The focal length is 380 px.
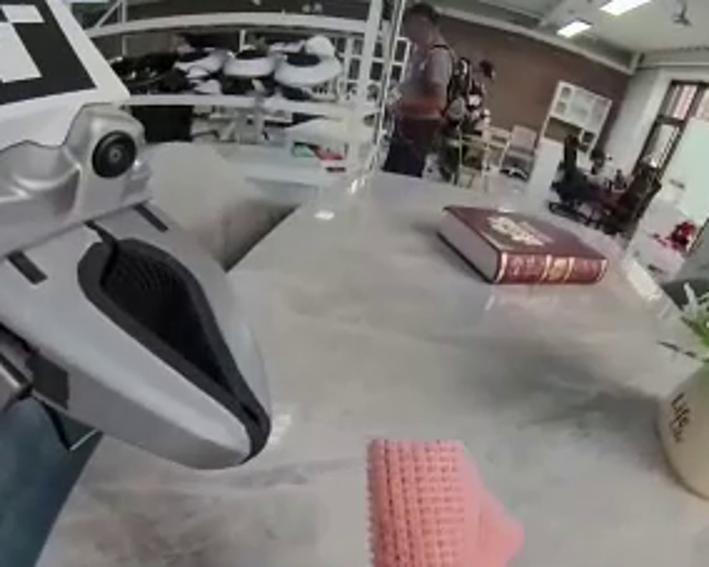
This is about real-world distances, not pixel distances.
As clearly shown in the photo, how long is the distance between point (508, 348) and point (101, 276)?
1.104ft

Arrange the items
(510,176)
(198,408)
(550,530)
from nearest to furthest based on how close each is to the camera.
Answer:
(198,408)
(550,530)
(510,176)

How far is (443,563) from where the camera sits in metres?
0.060

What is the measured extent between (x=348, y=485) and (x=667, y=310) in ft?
2.048

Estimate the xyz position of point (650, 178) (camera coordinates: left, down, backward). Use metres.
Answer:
(-3.546, -1.550, -3.932)

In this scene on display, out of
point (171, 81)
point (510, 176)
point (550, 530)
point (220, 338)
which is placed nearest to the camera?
point (220, 338)

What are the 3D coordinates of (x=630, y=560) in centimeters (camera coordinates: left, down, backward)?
(-17.9, 17.4, -15.8)

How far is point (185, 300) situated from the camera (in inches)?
5.88

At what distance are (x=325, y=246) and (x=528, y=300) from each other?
26.9 centimetres

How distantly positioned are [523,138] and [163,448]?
6.215m

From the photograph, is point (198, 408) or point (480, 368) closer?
point (198, 408)

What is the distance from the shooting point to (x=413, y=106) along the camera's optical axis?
8.677ft

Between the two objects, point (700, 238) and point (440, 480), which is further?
point (700, 238)

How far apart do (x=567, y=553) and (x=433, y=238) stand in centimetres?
47.3

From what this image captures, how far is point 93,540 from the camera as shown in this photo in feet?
0.537

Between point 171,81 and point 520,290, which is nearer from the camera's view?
point 520,290

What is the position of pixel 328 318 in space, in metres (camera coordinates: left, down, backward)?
(0.025, 0.033, -0.366)

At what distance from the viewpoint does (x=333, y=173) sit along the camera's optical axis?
7.523 feet

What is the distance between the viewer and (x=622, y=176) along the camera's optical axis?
178.78 inches

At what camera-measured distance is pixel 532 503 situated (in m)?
0.200

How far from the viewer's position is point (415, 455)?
75 millimetres

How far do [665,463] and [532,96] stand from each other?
6.348m

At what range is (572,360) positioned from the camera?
34.8 centimetres
